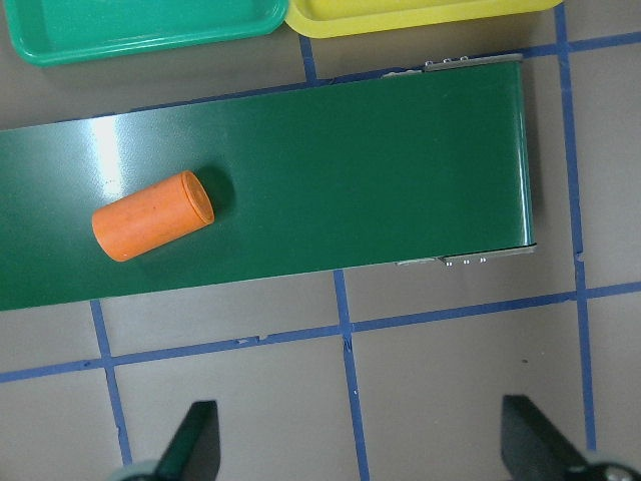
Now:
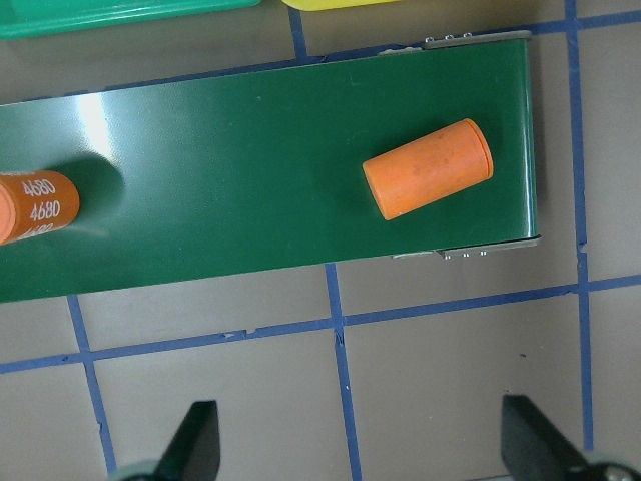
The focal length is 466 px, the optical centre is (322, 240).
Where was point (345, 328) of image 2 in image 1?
[352, 334]
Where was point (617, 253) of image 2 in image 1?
[613, 261]
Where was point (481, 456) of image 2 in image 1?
[486, 461]
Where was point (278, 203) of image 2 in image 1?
[290, 214]
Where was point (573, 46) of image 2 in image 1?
[564, 68]
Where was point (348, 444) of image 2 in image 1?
[356, 449]
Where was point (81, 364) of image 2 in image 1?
[102, 369]
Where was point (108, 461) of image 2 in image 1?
[126, 463]
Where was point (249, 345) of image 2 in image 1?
[262, 351]
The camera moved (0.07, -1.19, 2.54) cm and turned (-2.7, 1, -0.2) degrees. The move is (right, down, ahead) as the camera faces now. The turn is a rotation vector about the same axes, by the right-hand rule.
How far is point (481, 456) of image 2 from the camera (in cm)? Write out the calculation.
Same point in image 1: (486, 461)
Lens distortion: small
With the camera's turn undone = (486, 461) rotated by (2.7, -1, 0.2) degrees = (473, 434)
Parallax in y = 434 - 456 = -22 px
Pixels from centre = 434 - 240 = 194 px
Depth = (focal length * move down - pixels from centre * move ahead) / parallax = (466 * (-1.19) - 194 * 2.54) / (-22) = (-554.54 - 492.76) / (-22) = -1047.3 / (-22) = 47.6 cm
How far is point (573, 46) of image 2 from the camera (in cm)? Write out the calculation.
Same point in image 1: (564, 68)
Lens distortion: small
With the camera's turn undone = (564, 68) rotated by (2.7, -1, 0.2) degrees = (559, 45)
Parallax in x = 559 - 573 = -14 px
Pixels from centre = 559 - 322 = 237 px
Depth = (focal length * move right - pixels from centre * move ahead) / parallax = (466 * 0.07 - 237 * 2.54) / (-14) = (32.62 - 601.98) / (-14) = -569.36 / (-14) = 40.7 cm
